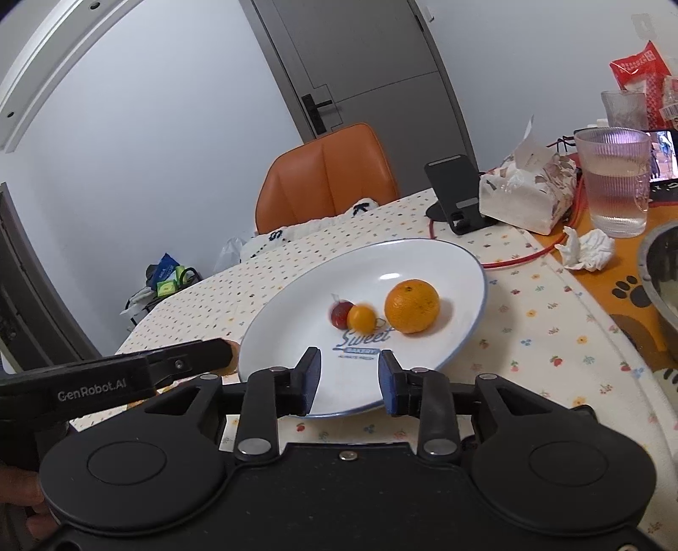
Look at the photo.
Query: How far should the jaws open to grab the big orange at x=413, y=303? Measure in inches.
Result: I'd put it at 1.6 in.
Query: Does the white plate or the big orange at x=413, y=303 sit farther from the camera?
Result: My answer is the white plate.
